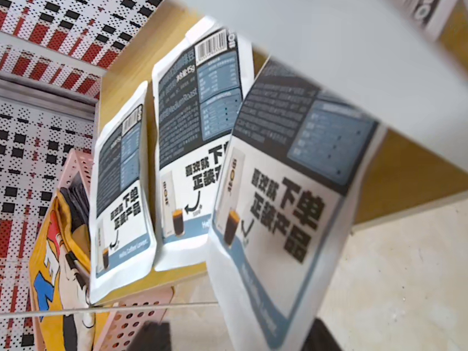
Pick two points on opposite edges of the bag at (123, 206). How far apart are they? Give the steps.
Real span ≈ 12.3 cm
Opposite edges: (123, 106), (123, 286)
Span in the image = 286 − 106 = 180 px
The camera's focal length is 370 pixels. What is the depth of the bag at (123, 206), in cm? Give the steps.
Depth = focal length × real span / span in the image = 370 × 12.3 / 180 = 25.3 cm
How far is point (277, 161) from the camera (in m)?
0.126
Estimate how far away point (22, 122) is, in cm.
81.9
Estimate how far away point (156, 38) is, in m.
0.291
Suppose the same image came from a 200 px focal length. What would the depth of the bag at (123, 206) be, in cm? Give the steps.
Depth = focal length × real span / span in the image = 200 × 12.3 / 180 = 13.7 cm
